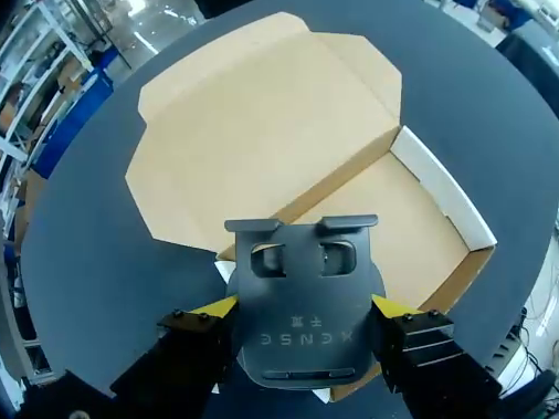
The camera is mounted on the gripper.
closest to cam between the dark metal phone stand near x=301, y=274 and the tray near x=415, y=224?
The dark metal phone stand, it seems.
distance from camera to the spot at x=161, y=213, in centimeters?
That's 17.3 cm.
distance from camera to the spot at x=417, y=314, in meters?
0.074 m from the camera.
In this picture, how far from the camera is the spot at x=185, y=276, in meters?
Depth: 0.214 m.
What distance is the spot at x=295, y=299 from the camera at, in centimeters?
Approximately 9.7 cm.
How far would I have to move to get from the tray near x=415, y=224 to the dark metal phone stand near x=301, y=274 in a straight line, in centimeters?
Roughly 15.6 cm.
